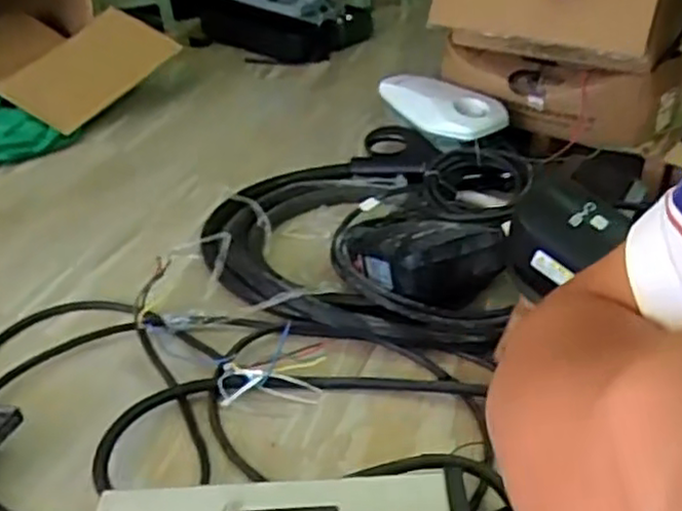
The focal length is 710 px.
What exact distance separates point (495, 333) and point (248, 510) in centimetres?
61.5

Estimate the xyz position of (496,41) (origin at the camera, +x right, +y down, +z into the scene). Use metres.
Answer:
(0.391, -0.530, 1.774)

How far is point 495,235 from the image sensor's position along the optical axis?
1.30 metres

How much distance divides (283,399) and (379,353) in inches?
7.37

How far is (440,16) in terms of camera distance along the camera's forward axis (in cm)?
181.6

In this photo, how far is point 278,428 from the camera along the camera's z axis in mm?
1146

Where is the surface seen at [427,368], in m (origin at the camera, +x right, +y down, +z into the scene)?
(0.155, 0.202, 1.241)

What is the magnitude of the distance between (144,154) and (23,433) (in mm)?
898

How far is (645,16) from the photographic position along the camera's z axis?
1.70 meters

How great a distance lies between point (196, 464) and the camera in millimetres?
1087

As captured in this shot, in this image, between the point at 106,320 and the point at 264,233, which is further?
the point at 264,233

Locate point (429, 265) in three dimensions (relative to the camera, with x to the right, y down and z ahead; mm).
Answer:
(160, 18, 1256)

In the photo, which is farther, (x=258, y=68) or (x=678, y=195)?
(x=258, y=68)

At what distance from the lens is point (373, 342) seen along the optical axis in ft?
4.27

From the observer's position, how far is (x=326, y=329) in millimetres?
1308

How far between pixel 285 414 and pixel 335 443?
12.4cm

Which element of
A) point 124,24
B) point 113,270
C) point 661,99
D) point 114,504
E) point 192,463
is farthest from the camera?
point 124,24

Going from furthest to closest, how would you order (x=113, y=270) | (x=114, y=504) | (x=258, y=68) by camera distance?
(x=258, y=68)
(x=113, y=270)
(x=114, y=504)

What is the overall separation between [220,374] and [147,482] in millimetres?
225

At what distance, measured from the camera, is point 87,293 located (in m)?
1.59

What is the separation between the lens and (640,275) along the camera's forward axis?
261 mm

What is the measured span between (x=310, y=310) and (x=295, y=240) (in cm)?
33.7
